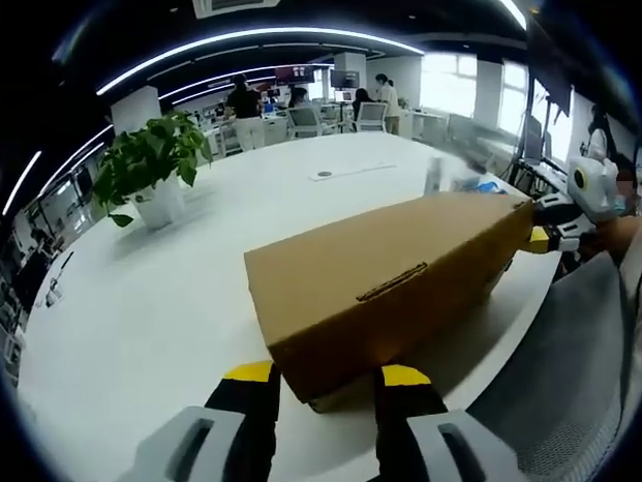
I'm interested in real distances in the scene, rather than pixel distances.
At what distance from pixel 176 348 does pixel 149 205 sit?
40.2 centimetres

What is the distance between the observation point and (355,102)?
8.828 feet

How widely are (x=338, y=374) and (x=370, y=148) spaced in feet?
3.014

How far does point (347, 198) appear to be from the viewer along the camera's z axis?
0.488 metres

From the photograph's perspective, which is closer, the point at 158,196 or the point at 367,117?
the point at 158,196

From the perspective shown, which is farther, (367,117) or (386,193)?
(367,117)

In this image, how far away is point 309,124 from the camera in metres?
2.495

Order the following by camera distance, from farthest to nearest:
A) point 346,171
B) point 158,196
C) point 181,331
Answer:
1. point 346,171
2. point 158,196
3. point 181,331

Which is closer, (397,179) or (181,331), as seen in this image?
(181,331)

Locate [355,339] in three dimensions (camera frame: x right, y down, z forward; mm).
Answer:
(14, 40, 82)

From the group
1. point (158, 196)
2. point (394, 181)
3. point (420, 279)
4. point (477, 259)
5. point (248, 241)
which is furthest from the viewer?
point (394, 181)

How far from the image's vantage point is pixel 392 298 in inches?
3.37

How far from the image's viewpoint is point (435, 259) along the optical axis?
3.77 inches

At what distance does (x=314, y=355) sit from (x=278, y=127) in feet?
10.648

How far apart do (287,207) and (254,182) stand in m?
0.220

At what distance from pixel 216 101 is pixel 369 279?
6.749m

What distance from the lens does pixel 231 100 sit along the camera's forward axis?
7.033ft

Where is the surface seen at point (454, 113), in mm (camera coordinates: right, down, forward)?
(2748, -2797, 3385)

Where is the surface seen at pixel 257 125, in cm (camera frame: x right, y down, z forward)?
(-81.2, -150.0, 244.9)

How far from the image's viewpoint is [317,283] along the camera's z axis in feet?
0.341

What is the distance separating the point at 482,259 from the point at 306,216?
351mm

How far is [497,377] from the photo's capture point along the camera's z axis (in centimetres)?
15.3

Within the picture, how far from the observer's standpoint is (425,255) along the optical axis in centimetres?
10.0
